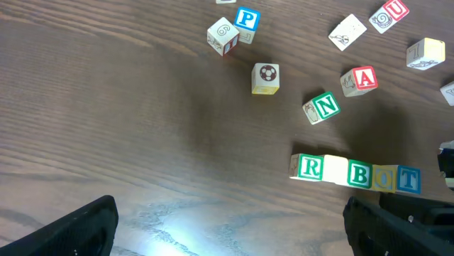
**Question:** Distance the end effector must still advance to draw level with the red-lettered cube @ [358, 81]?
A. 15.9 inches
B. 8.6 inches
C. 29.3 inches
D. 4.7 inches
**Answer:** B.

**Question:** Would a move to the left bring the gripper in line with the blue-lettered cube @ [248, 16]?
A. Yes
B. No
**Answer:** B.

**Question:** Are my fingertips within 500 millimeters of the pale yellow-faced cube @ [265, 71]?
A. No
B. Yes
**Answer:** B.

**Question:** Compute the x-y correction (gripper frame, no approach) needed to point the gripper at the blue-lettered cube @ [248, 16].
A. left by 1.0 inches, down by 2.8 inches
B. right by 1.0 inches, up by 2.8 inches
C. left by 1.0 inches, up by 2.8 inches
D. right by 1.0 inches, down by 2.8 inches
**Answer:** B.

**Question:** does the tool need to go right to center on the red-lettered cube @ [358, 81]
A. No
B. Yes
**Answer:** B.

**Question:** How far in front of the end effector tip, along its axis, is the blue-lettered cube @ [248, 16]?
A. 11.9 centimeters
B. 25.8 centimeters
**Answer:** B.

